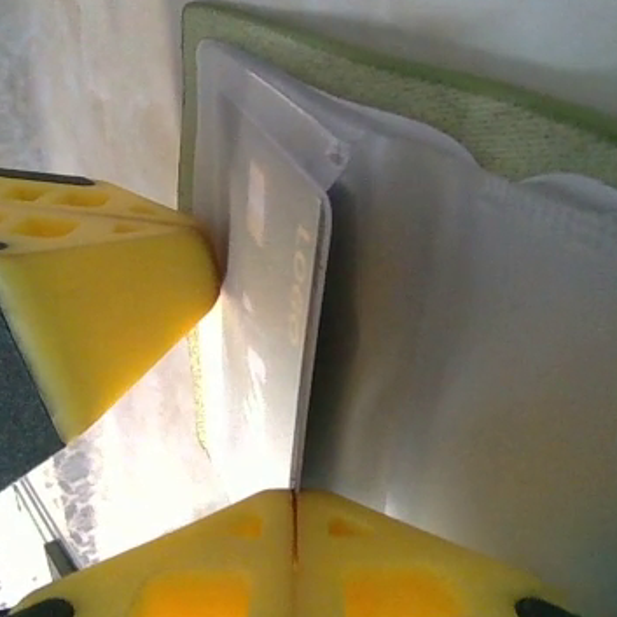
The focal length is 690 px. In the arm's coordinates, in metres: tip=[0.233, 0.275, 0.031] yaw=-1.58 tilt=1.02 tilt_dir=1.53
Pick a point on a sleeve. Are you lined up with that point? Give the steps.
Sleeve: at (570, 366)
Where the gripper would land if it went straight down: (391, 483)
Gap right in the picture ≈ 0.024 m
Gap up in the picture ≈ 0.032 m
Picture right, in the arm's axes = (cos(yaw), sin(yaw)) = (cos(-1.58), sin(-1.58)) = (-0.009, -1.000)
Picture up, in the arm's axes = (-sin(yaw), cos(yaw)) = (1.000, -0.009)
Move = gap right × picture right + gap up × picture up = 0.024 × (-0.009, -1.000) + 0.032 × (1.000, -0.009) = (0.032, -0.024) m
Goal = tip + move = (0.233, 0.275) + (0.032, -0.024) = (0.265, 0.251) m
Distance to move = √(0.032² + (-0.024)²) = 0.040 m
Lined up (within 0.02 m)? 0.040 ≥ 0.02, so no
